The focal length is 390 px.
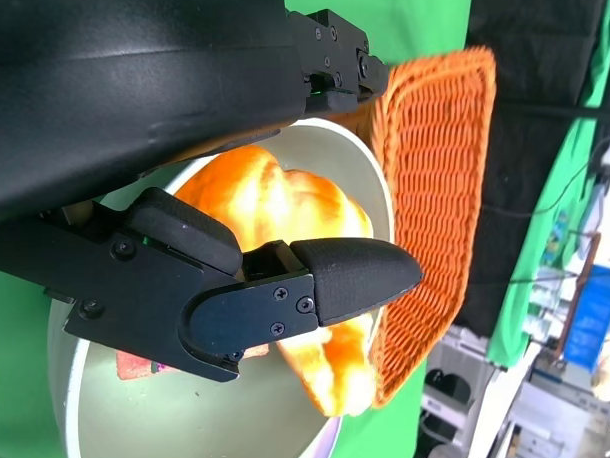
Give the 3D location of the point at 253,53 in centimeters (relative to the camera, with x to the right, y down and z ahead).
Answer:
(-0.8, -2.9, 6.4)

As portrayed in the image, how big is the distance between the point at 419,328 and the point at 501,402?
114.7 centimetres

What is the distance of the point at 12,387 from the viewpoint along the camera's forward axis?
0.643 feet

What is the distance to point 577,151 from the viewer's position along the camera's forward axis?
0.795 metres

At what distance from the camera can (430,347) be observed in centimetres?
40.8

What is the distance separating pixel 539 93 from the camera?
29.14 inches

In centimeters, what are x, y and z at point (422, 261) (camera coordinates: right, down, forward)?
(13.5, 3.7, 44.6)

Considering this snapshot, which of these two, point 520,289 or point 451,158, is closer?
point 451,158

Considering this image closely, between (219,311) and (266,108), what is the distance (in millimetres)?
40

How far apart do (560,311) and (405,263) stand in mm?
1110

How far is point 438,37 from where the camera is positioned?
42.4 cm

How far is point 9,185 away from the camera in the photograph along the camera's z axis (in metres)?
0.045

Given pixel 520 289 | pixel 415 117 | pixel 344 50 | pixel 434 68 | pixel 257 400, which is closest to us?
pixel 344 50

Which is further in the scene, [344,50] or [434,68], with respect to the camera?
[434,68]

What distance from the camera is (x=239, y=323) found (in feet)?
0.262

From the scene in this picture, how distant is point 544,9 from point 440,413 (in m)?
1.209

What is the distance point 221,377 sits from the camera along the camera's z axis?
84 millimetres

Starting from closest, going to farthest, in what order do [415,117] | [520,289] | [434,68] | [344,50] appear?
[344,50]
[434,68]
[415,117]
[520,289]

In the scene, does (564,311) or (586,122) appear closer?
(586,122)

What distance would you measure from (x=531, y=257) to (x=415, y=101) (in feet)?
2.211

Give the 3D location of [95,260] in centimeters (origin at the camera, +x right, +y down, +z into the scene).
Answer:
(-3.6, 0.5, 6.7)

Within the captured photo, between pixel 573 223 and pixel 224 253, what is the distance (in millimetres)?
1208

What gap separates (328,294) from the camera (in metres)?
0.087
